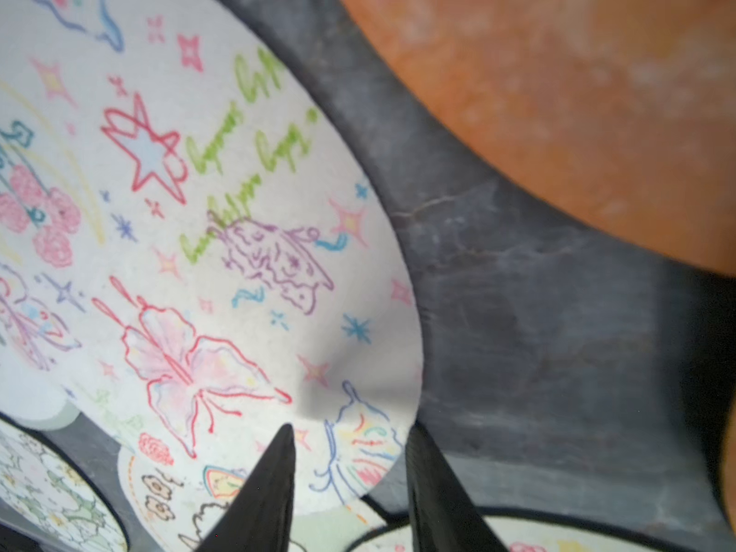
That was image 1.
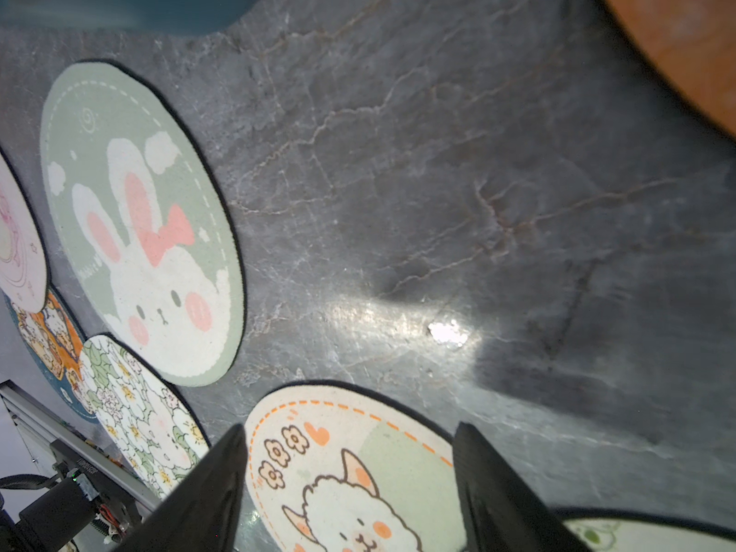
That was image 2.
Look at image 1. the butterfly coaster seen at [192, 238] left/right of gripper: left
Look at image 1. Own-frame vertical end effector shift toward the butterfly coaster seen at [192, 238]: up
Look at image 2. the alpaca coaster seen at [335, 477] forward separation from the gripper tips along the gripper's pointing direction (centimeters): 3.5
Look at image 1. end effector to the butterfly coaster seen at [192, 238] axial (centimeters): 1.7
